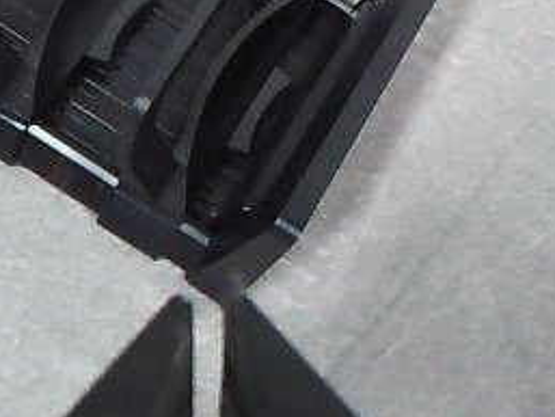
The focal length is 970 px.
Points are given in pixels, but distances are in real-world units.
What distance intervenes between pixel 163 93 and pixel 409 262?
0.406ft

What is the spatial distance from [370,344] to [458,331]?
0.032 metres

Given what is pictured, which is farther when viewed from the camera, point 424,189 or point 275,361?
point 424,189

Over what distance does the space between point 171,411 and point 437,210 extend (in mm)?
263

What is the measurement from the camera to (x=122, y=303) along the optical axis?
0.308 metres

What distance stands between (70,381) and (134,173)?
68mm

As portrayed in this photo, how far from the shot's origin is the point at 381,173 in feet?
1.142

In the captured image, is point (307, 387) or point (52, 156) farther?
point (52, 156)

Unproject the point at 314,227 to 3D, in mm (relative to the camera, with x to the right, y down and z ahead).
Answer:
(12, 6, 335)

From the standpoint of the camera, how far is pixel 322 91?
0.958 feet

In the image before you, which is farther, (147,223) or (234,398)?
(147,223)

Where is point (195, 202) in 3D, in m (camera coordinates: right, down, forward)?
(-0.026, -0.002, 0.310)

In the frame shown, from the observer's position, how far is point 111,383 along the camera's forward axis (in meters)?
0.099

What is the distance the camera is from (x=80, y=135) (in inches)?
11.92

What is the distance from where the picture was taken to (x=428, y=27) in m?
0.372

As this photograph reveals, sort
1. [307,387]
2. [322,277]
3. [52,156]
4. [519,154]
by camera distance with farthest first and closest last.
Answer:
[519,154] > [322,277] > [52,156] > [307,387]

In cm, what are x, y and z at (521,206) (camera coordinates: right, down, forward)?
(8.7, -0.1, 36.0)

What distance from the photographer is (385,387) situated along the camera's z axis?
0.325 m

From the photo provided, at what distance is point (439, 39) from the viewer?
372 millimetres

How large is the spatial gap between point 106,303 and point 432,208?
120 mm

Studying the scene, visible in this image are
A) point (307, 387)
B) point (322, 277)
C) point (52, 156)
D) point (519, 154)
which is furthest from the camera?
point (519, 154)

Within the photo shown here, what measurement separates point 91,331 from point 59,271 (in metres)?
0.021

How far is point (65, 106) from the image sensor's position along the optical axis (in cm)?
30.6
